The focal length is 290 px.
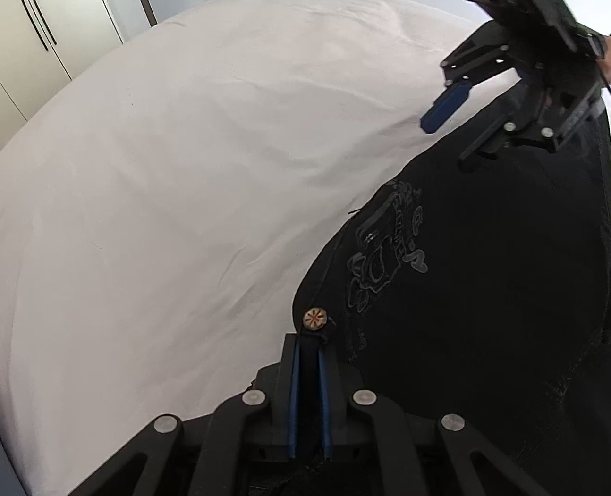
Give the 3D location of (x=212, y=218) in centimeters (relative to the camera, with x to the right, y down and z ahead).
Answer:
(-8.8, -2.9, 26.7)

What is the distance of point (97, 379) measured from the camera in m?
0.202

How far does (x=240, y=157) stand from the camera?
0.301m

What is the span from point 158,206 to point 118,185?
0.314 ft

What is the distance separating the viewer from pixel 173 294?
235 mm

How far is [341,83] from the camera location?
0.344m

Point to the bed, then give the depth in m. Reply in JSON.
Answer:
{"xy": [165, 175], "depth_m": 0.305}

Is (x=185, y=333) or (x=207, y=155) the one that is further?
(x=207, y=155)

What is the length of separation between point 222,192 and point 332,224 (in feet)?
0.383

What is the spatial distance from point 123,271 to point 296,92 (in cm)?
29.8

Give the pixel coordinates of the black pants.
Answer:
[472, 317]

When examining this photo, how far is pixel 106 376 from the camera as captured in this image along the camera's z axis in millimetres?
203

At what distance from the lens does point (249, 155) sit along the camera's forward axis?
0.300 meters

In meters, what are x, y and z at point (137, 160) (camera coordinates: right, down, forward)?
(-0.224, -0.120, 0.330)

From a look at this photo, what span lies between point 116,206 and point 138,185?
3.7 centimetres

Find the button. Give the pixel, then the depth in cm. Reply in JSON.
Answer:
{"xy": [315, 318], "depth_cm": 11.6}

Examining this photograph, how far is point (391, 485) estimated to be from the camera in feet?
0.142

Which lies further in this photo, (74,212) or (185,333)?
(74,212)

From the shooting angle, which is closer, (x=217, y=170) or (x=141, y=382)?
(x=141, y=382)

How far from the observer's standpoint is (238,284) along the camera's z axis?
0.762 feet
